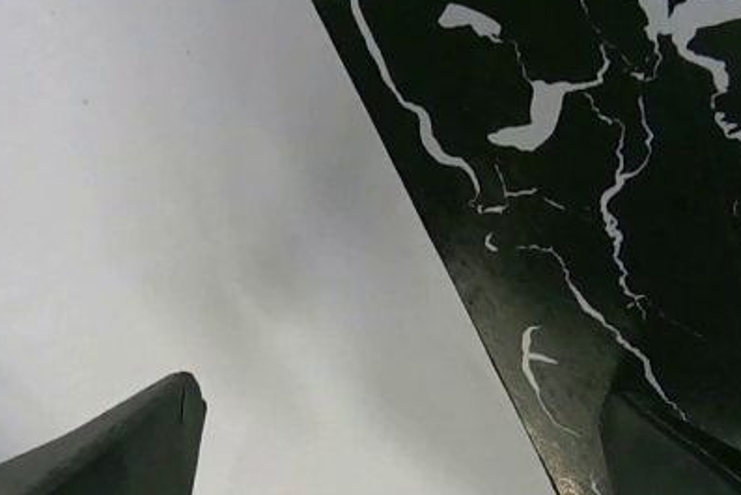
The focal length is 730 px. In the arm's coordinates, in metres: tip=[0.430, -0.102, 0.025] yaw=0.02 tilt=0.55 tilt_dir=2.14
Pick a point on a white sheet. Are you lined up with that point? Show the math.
White sheet: at (99, 172)
Going straight down, the gripper lands at: (416, 374)
Offset right in the picture ≈ -0.074 m
Offset up in the picture ≈ 0.040 m
Picture right, in the arm's axes = (cos(yaw), sin(yaw)) = (cos(0.02), sin(0.02)) = (1.000, 0.020)
Picture up, in the arm's axes = (-sin(yaw), cos(yaw)) = (-0.020, 1.000)
Move = offset right × picture right + offset up × picture up = -0.074 × (1.000, 0.020) + 0.040 × (-0.020, 1.000) = (-0.075, 0.039) m
Goal = tip + move = (0.430, -0.102) + (-0.075, 0.039) = (0.355, -0.063) m
Length of the move = √((-0.075)² + 0.039²) = 0.085 m
Lined up (within 0.02 m)? 0.085 ≥ 0.02, so no
